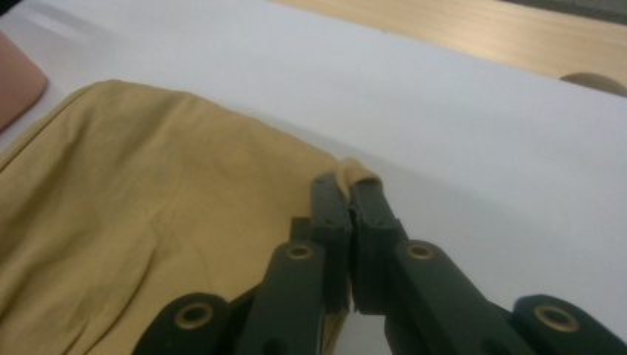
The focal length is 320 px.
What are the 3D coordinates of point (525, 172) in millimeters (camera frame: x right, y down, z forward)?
(124, -3, 187)

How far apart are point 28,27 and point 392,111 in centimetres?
38.7

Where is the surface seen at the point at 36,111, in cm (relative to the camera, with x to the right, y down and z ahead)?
(-23.4, -5.6, 27.0)

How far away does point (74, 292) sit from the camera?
6.45 inches

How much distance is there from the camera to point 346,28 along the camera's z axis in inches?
10.54

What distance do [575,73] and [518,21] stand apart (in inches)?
2.72

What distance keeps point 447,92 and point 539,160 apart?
0.235ft

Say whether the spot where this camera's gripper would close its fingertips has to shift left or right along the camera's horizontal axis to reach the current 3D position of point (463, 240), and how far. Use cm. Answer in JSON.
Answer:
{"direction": "right", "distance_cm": 7.2}

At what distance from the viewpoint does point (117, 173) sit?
0.588ft

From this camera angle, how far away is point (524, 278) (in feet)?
0.525

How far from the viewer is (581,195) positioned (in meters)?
0.176

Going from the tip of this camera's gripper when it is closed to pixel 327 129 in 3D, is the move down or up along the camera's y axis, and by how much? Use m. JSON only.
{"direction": "up", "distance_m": 0.039}

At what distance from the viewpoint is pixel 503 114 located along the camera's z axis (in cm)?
20.7

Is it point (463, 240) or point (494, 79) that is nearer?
point (463, 240)

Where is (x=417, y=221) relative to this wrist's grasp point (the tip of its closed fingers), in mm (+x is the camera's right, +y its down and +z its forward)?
(50, 18, 69)

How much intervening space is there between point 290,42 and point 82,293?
226 mm

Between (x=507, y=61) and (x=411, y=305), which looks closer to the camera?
(x=411, y=305)

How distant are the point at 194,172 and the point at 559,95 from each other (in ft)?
0.773

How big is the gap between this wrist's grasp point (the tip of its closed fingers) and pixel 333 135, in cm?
11.1

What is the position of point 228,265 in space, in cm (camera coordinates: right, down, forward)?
(-4.5, 4.7, 17.1)

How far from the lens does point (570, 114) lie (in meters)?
0.201

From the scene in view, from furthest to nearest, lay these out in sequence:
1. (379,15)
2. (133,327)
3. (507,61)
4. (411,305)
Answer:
(379,15) > (507,61) > (133,327) > (411,305)

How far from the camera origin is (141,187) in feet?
0.592

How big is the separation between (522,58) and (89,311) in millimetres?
335

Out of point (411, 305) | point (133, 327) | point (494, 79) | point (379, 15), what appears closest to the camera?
point (411, 305)

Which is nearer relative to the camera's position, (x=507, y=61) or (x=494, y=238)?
(x=494, y=238)

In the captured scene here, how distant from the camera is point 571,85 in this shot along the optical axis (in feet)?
0.692
